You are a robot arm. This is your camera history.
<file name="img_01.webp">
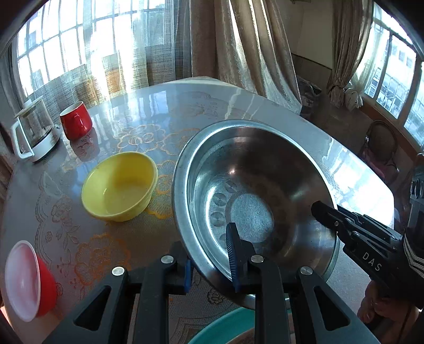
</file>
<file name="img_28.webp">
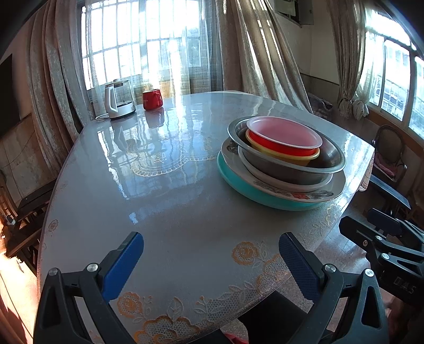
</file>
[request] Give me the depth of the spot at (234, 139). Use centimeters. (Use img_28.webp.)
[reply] 19
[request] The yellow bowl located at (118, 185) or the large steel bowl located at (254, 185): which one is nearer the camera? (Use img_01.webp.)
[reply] large steel bowl
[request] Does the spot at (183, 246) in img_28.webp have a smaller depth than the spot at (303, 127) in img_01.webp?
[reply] yes
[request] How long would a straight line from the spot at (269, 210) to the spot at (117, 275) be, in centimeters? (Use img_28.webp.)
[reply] 18
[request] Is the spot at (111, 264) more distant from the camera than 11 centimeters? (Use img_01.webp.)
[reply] yes
